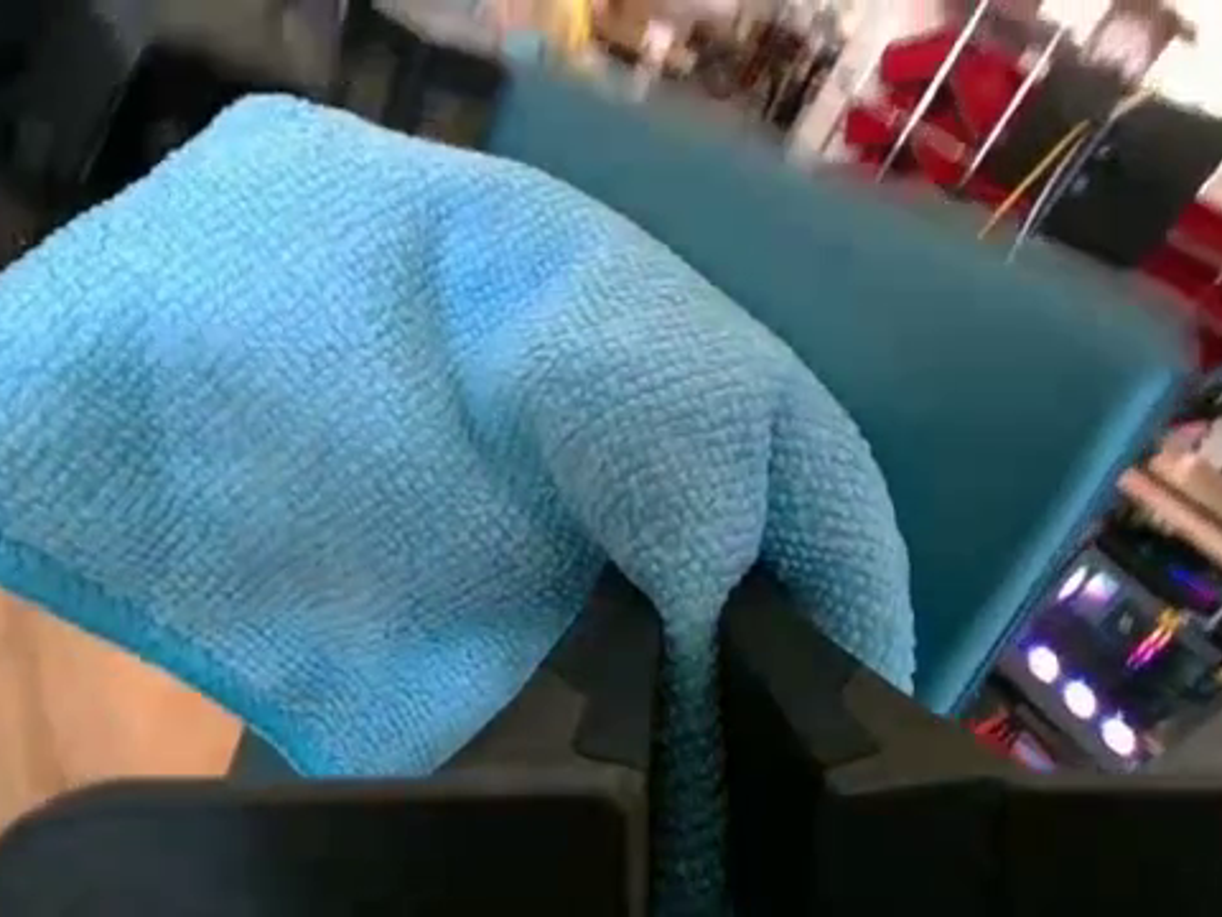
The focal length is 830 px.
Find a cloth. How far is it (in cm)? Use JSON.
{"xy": [329, 434], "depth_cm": 10.9}
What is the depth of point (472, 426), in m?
0.11
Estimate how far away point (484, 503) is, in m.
0.11
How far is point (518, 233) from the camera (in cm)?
10.7
